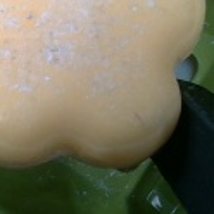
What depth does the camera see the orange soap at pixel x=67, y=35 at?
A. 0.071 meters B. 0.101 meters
A
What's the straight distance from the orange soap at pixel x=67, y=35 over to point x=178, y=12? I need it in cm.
2.1 centimeters
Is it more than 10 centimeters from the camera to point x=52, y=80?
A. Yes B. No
B
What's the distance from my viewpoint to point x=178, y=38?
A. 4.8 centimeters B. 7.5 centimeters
B
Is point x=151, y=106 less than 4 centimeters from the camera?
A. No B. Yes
A
